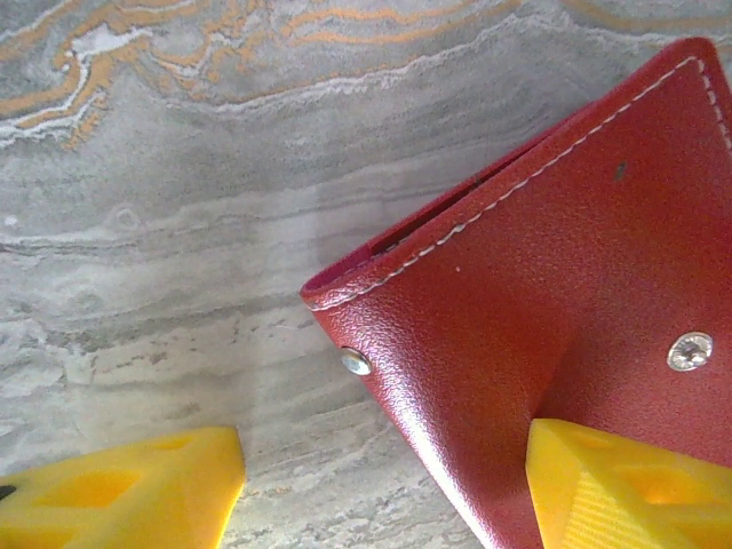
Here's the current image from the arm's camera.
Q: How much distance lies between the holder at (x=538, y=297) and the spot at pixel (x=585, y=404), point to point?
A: 27 millimetres
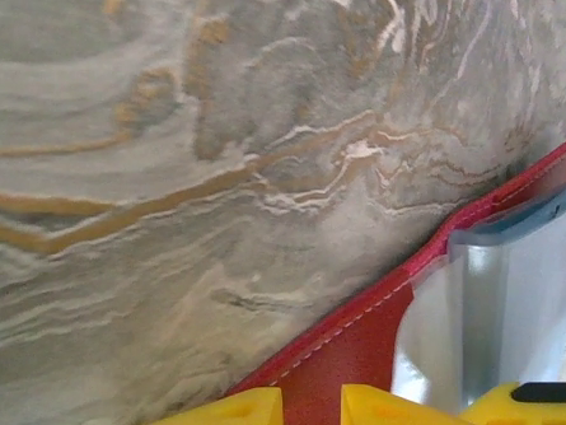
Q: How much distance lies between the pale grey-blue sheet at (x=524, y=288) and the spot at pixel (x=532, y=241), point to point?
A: 14 millimetres
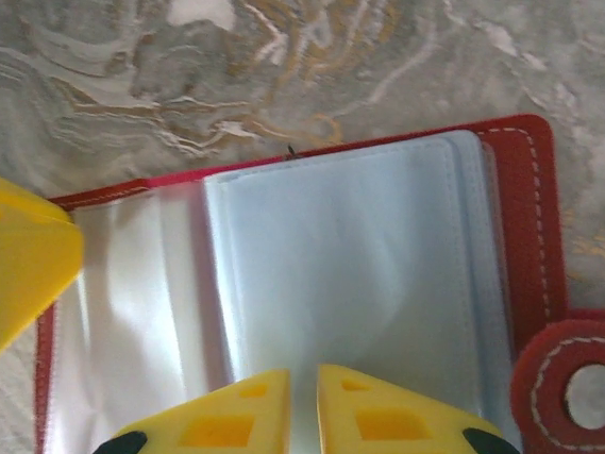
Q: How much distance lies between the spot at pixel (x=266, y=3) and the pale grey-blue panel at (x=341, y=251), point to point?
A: 67 millimetres
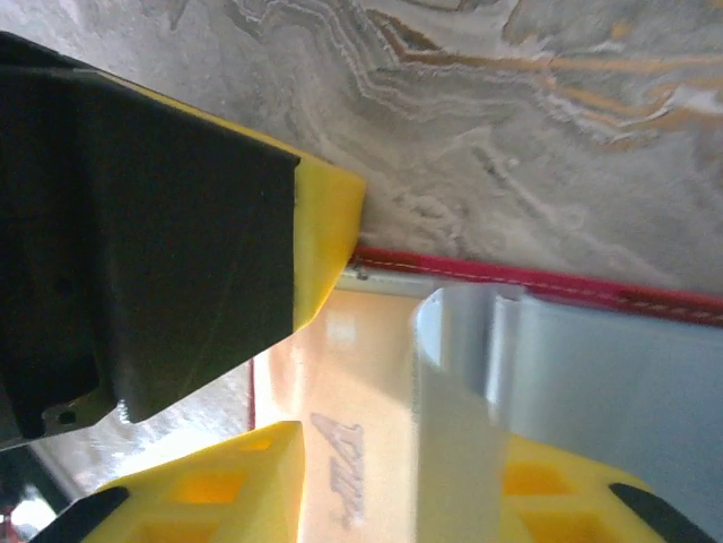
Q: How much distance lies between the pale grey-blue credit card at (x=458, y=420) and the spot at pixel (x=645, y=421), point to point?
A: 38 millimetres
